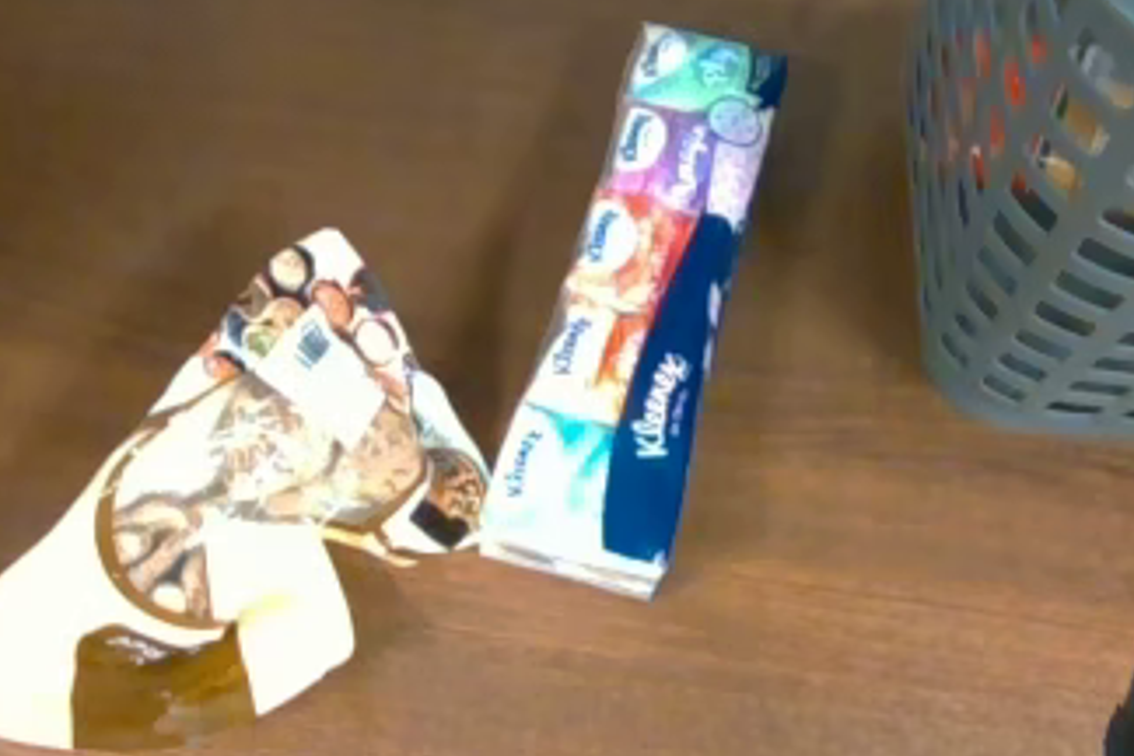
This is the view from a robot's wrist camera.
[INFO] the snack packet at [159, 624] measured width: 11.7 centimeters
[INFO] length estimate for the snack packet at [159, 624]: 19.3 centimeters
